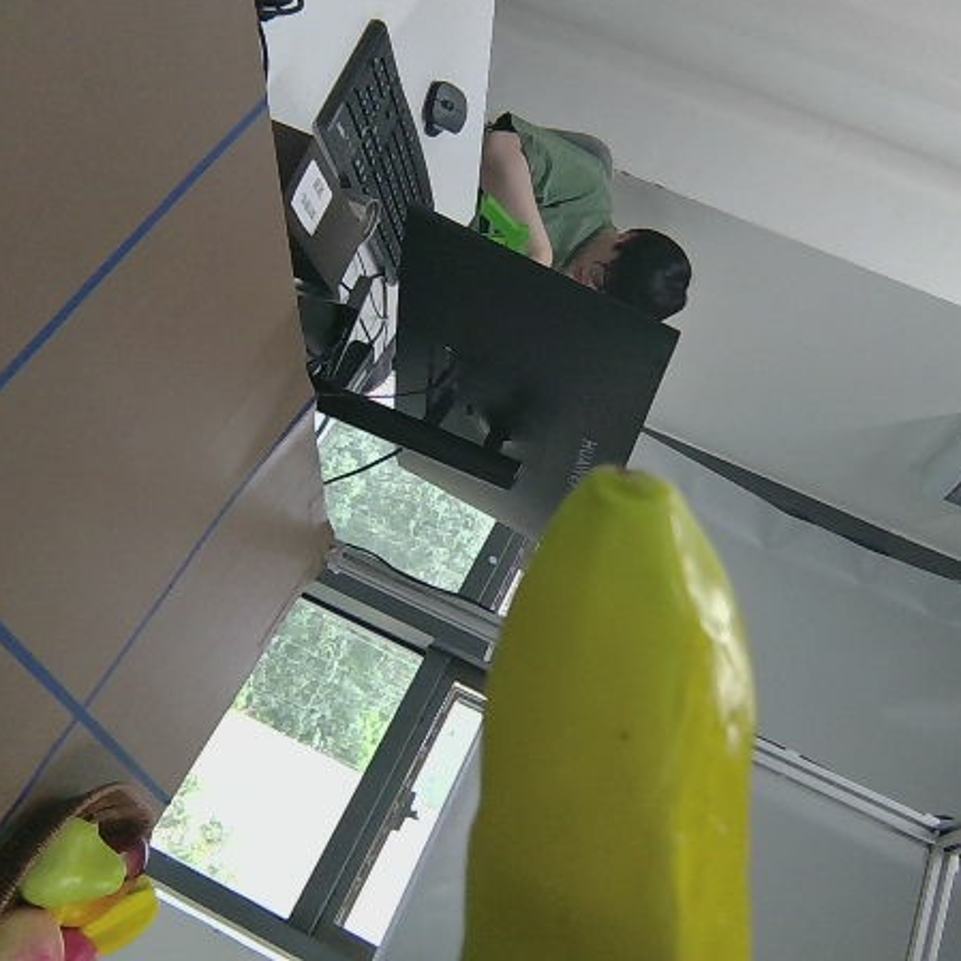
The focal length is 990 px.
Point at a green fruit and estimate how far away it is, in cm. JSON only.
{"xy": [619, 713], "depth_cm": 12.2}
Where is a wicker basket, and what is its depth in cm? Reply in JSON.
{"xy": [116, 805], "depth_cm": 100.1}
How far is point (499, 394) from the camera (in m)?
1.19
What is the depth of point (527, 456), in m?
1.25
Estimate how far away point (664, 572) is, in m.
0.13
